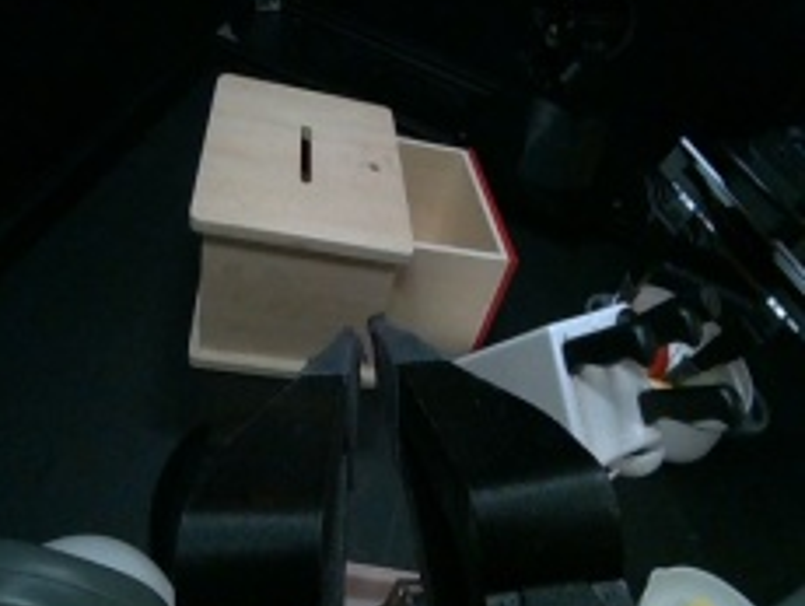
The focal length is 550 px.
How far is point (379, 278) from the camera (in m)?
0.36
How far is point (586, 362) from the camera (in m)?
0.29
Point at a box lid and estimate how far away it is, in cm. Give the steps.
Pixel: (281, 162)
Edge pixels: (203, 151), (400, 183)
Apparent size = sqrt((400 - 203)^2 + (183 - 151)^2) = 200 px
Actual size ≈ 13.2 cm
Distance = focal length * actual size / apparent size = 550 * 13.2 / 200 = 36.3 cm
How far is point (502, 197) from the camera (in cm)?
60.1
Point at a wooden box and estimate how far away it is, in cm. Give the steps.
Pixel: (299, 211)
Edge pixels: (189, 215), (408, 259)
Apparent size = sqrt((408 - 189)^2 + (259 - 215)^2) = 223 px
Actual size ≈ 13.3 cm
Distance = focal length * actual size / apparent size = 550 * 13.3 / 223 = 32.8 cm
